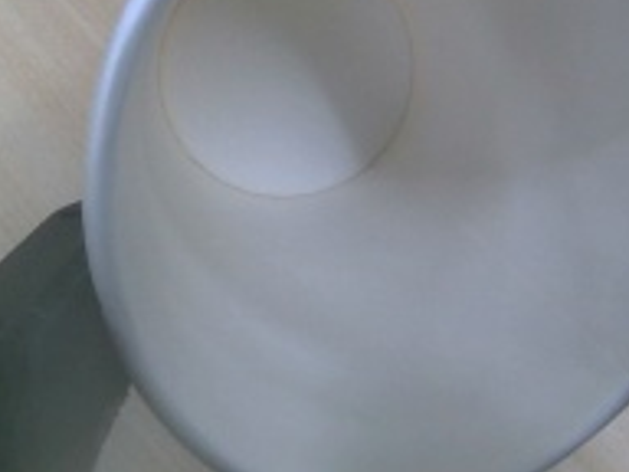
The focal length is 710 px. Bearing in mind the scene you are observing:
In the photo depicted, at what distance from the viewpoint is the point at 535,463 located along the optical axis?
0.281ft

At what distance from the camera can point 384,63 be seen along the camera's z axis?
148mm

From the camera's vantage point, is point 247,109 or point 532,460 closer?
point 532,460

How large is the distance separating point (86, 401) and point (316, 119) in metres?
0.093

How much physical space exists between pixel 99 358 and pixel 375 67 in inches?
3.65

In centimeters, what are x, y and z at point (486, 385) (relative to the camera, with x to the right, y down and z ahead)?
(2.3, 1.9, 9.4)

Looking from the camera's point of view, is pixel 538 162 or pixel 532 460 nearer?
pixel 532 460

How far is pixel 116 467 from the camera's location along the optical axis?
0.167m

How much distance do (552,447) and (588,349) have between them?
0.045ft

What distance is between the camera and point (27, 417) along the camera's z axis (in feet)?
0.220

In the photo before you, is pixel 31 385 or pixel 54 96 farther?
pixel 54 96

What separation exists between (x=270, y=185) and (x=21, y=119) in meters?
0.061

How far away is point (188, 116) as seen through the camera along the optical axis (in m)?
0.158

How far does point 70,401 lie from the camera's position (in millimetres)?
74

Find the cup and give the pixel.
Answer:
(407,168)

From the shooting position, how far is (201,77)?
0.511 feet

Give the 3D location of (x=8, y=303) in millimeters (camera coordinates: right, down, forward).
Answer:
(-29, 6, 70)

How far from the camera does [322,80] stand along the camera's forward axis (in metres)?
0.153
